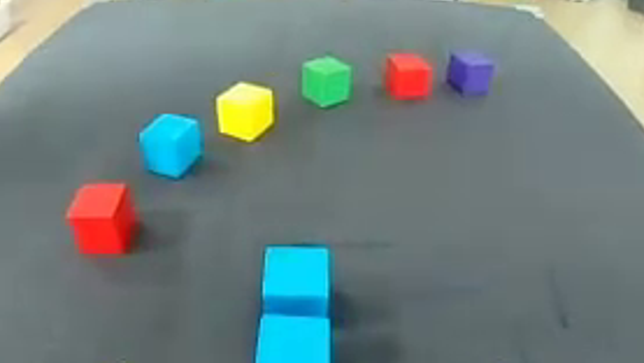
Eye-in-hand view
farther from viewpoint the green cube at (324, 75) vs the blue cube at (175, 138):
The green cube.
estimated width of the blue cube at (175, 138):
1.6 in.
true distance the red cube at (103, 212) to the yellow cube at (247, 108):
5.4 in.
